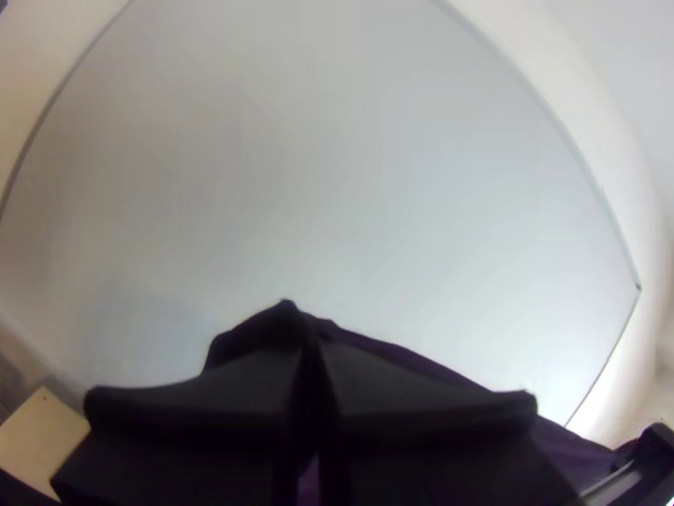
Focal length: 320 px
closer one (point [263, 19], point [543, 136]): Point [263, 19].
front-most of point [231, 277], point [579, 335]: Point [231, 277].
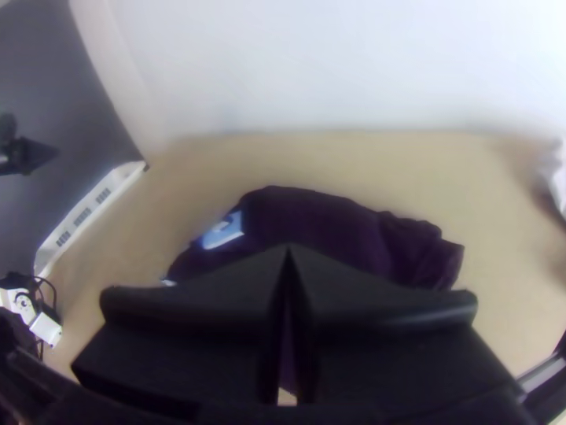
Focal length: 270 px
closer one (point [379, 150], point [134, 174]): Point [379, 150].
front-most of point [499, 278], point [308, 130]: Point [499, 278].
